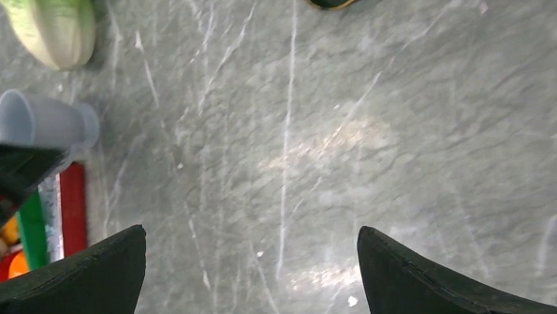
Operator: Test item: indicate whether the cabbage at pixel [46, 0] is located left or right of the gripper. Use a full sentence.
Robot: To bring the tool in line with the cabbage at pixel [46, 0], nudge it left.
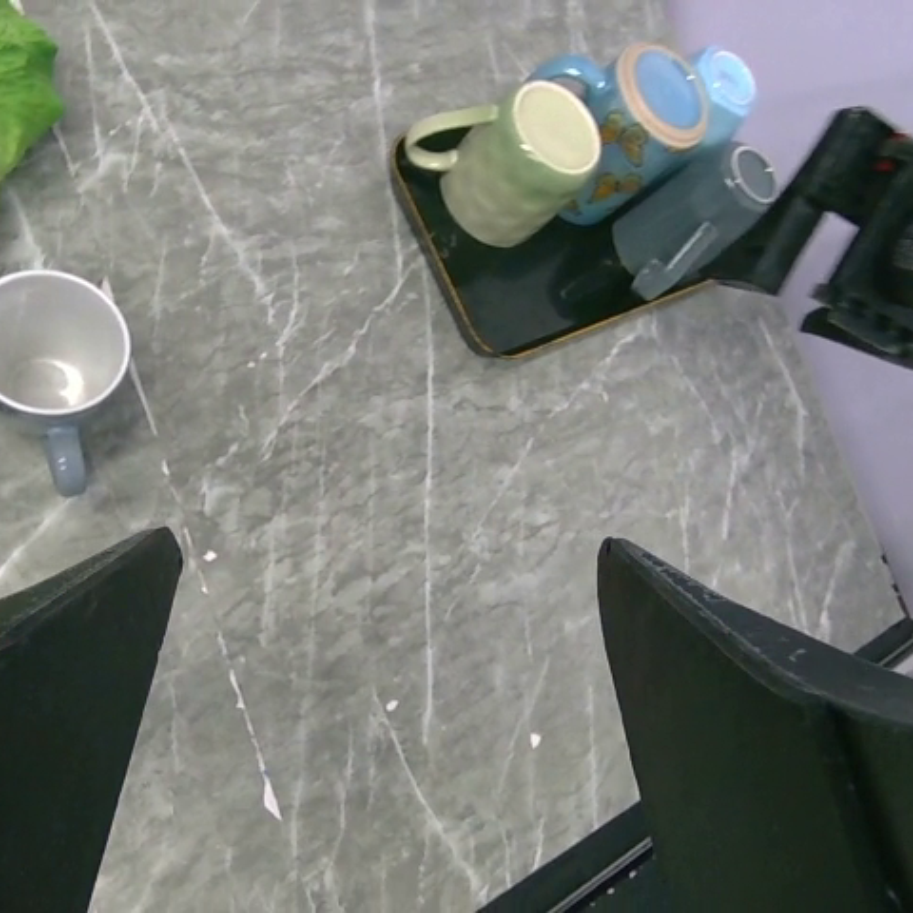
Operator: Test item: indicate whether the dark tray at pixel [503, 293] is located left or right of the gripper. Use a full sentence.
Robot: To bring the tool in line with the dark tray at pixel [503, 293], nudge it right.
